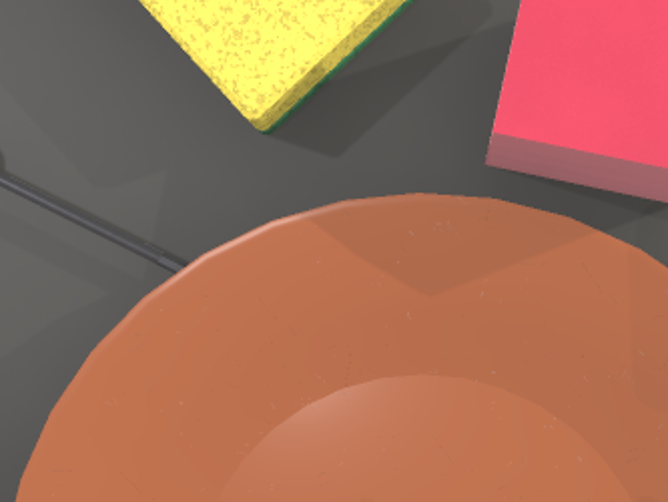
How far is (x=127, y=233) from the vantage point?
30.9 centimetres

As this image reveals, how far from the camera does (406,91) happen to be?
0.990 ft

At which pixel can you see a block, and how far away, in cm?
(622, 83), 24.5 cm

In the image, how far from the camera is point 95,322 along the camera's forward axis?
1.009 ft

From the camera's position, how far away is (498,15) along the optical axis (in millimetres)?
300

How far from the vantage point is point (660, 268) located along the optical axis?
264 millimetres

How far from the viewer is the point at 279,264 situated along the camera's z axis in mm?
281

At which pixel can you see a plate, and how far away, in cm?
[428,488], 28.6 cm
